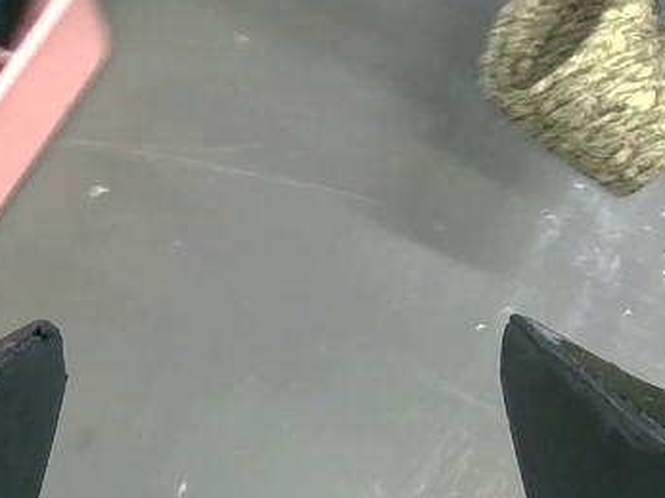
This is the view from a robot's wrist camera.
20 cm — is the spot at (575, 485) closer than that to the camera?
Yes.
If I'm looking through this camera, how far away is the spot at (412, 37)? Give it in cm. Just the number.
40.8
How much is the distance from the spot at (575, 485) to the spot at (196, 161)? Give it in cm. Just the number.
31.4
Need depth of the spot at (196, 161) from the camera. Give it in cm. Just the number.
39.7
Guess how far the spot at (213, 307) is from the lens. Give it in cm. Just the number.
38.4
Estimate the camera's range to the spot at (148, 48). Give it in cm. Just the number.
40.7
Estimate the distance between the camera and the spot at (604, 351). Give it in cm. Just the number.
38.1
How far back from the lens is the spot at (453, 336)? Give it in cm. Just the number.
38.2
